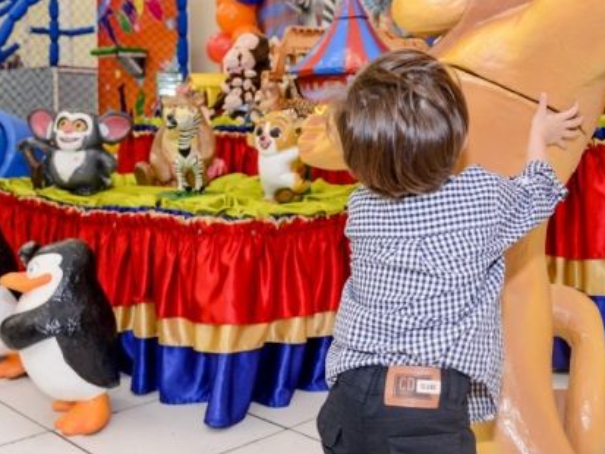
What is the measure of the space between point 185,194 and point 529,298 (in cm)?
150

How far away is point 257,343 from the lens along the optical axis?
87.9 inches

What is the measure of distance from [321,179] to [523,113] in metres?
1.74

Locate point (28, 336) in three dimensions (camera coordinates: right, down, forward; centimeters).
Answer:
(-73, 29, 214)

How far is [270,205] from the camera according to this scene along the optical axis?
2310 millimetres

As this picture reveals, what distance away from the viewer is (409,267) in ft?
3.57

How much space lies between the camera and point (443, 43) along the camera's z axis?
138 centimetres

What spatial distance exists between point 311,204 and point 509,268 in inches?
41.6

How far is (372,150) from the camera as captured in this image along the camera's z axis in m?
1.05

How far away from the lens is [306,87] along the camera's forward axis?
2.48 metres

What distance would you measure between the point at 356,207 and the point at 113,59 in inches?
212

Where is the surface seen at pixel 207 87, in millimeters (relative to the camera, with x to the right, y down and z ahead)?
(-458, -687, 3685)

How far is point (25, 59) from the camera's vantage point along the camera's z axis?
7647 millimetres

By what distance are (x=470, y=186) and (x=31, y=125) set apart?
7.05ft

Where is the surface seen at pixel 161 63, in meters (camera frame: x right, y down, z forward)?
(-1.10, -1.30, 6.01)

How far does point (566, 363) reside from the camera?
250cm

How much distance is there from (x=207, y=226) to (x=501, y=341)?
116 centimetres

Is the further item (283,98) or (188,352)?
(283,98)

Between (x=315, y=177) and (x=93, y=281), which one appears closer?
(x=93, y=281)

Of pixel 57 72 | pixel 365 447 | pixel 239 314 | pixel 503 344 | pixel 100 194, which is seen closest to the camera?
pixel 365 447

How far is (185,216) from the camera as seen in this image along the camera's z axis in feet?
7.38

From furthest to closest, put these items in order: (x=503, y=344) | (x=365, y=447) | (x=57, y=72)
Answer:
(x=57, y=72), (x=503, y=344), (x=365, y=447)

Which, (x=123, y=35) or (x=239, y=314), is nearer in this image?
(x=239, y=314)
